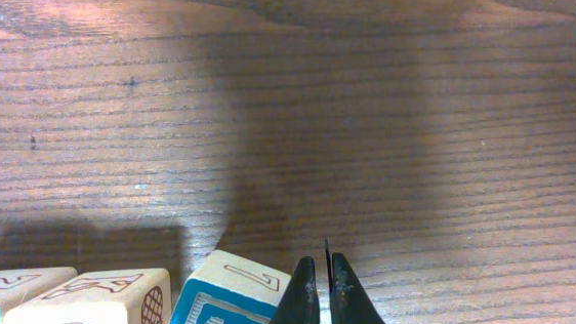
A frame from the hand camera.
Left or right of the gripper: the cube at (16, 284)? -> Left
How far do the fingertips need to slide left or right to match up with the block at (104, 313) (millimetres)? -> Left: 53 mm
